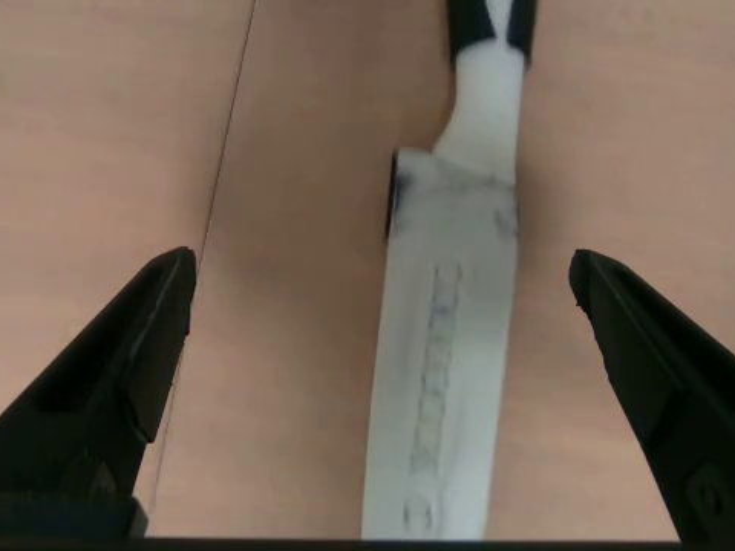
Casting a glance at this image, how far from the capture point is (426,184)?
0.619 feet

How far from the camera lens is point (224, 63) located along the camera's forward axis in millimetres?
207

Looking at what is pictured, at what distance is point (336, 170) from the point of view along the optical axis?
202 mm

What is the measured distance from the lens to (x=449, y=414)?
179 millimetres

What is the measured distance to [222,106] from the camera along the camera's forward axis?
0.205m

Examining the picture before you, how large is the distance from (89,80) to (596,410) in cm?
24.2

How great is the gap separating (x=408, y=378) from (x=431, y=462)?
3.0 centimetres

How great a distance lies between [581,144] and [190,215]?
160 mm

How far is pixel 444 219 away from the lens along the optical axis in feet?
0.613

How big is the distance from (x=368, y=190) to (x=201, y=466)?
124mm

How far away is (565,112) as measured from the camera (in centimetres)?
20.8

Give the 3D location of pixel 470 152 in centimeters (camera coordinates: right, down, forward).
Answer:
(3.8, -4.6, 18.8)

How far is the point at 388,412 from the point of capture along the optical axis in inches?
7.15

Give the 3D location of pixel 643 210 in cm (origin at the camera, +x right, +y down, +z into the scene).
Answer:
(11.0, -2.6, 20.4)

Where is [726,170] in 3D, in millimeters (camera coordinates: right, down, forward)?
(144, -42, 207)

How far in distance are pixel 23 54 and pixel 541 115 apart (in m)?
0.216

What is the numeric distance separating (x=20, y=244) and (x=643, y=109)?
0.257m

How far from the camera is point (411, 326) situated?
0.184 m
